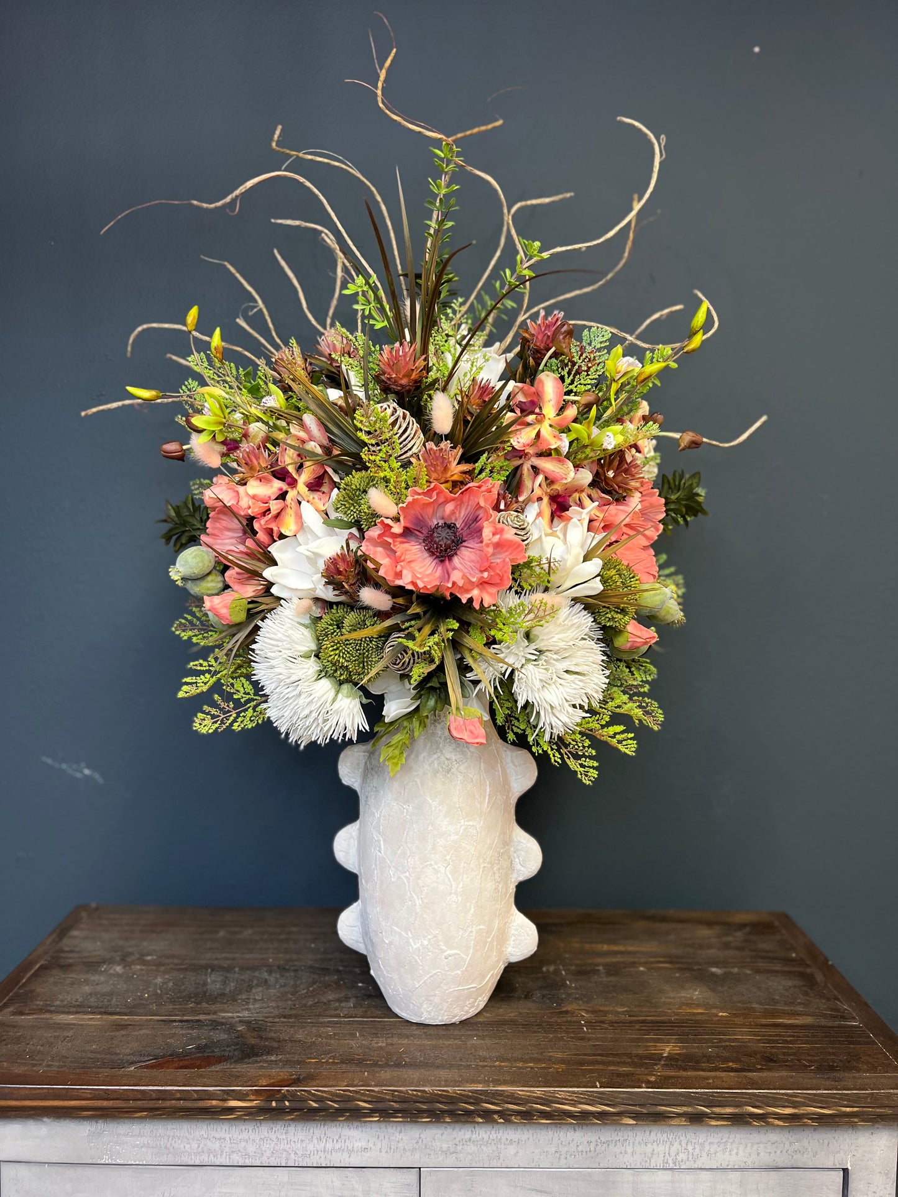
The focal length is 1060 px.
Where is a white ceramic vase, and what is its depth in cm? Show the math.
Pixel: (437, 871)
Opposite edges: (435, 1022), (442, 719)
Size in pixels = √((442 - 435)² + (1022 - 719)²) = 303 px
True size ≈ 30.3 cm
Distance = focal length × true size / size in pixels = 1060 × 30.3 / 303 = 106.0 cm
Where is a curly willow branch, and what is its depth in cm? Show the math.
Pixel: (249, 187)
Opposite edges: (110, 220), (338, 218)
Size in pixels = √((338 - 110)² + (220 - 218)²) = 228 px
True size ≈ 23.0 cm
Distance = focal length × true size / size in pixels = 1060 × 23.0 / 228 = 106.9 cm
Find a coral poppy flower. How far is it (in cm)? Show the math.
Pixel: (447, 543)
Opposite edges: (364, 539), (526, 550)
Size in pixels = √((526 - 364)² + (550 - 539)²) = 162 px
True size ≈ 14.3 cm
Distance = focal length × true size / size in pixels = 1060 × 14.3 / 162 = 93.6 cm
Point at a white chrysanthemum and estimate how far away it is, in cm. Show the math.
Pixel: (302, 682)
Opposite edges: (265, 617), (334, 738)
Size in pixels = √((334 - 265)² + (738 - 617)²) = 139 px
True size ≈ 13.2 cm
Distance = focal length × true size / size in pixels = 1060 × 13.2 / 139 = 100.7 cm
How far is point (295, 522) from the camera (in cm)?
99.9
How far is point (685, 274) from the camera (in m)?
1.394
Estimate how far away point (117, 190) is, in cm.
138.9
